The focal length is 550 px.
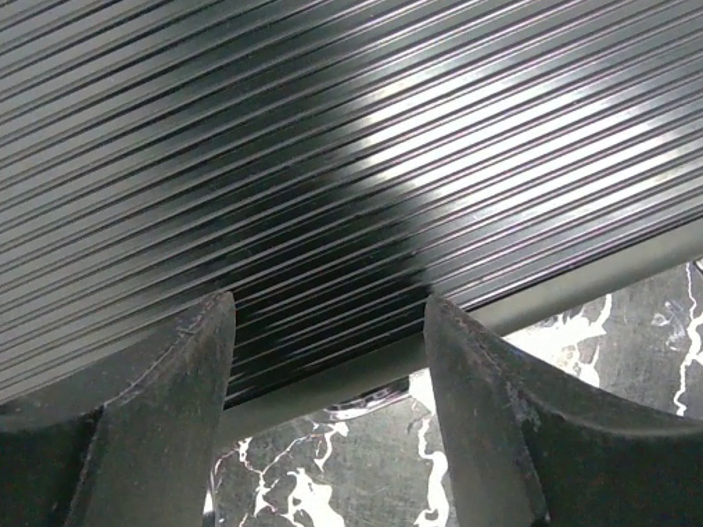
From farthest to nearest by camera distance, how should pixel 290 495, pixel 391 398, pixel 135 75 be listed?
pixel 290 495
pixel 391 398
pixel 135 75

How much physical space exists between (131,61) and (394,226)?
8.0 centimetres

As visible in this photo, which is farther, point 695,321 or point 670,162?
point 695,321

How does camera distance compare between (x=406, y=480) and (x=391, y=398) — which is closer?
(x=391, y=398)

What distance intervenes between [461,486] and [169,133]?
107 millimetres

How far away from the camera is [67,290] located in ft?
0.480

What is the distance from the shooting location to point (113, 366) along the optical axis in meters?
0.092

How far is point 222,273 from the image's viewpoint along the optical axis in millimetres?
148

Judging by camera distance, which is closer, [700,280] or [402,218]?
[402,218]

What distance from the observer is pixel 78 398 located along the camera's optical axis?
3.01 inches

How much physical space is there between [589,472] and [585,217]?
11.0cm

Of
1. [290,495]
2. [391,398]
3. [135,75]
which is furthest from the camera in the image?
[290,495]

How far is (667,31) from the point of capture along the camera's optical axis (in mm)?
139

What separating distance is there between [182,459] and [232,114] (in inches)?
3.27

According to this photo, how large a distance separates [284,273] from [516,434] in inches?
3.37

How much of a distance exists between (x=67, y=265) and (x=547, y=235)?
132 millimetres

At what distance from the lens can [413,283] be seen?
0.498 feet

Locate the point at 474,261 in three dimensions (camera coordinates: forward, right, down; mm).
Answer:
(152, 34, -1)

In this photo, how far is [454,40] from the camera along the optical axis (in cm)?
13.6

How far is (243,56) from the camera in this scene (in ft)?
0.442

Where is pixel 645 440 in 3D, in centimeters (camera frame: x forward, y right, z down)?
(4.6, 2.4, 1.5)

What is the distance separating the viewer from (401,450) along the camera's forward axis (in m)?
0.237

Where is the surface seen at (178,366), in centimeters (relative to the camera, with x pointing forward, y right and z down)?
(9.7, -3.1, 1.8)
